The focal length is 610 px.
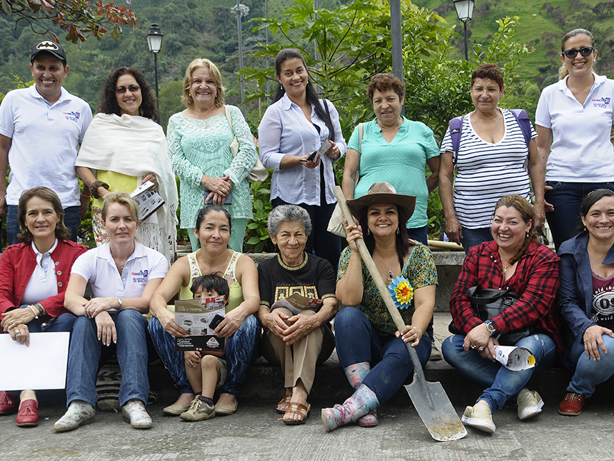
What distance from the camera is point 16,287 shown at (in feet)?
12.6

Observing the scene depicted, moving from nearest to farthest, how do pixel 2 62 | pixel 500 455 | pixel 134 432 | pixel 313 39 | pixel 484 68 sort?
pixel 500 455 < pixel 134 432 < pixel 484 68 < pixel 313 39 < pixel 2 62

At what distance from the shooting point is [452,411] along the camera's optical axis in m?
3.19

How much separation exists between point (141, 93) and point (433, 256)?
10.0 ft

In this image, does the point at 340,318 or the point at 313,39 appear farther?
the point at 313,39

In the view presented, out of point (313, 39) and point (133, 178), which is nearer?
point (133, 178)

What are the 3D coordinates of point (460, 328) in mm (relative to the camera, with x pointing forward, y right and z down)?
(3581, 907, 581)

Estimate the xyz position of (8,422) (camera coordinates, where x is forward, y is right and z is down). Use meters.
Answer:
(3.55, -1.73, 1.11)

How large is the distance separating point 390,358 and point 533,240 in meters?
1.14

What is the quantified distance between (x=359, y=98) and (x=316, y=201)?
2.29 metres

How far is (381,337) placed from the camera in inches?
149

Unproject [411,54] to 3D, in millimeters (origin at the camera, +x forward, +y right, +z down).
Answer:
(7041, 1217, -2042)

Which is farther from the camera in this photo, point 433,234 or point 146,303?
point 433,234

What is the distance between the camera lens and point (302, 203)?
4392 millimetres

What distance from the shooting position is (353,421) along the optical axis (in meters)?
3.28

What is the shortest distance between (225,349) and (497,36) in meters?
6.68

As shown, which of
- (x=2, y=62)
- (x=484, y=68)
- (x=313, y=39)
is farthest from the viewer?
(x=2, y=62)

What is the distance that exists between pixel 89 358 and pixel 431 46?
5.21 metres

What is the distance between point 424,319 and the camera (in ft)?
11.5

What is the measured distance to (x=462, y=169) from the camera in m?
4.19

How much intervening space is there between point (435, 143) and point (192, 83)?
1.80 metres

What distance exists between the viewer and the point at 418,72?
22.9 ft

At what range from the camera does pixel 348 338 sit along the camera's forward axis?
3.51 meters
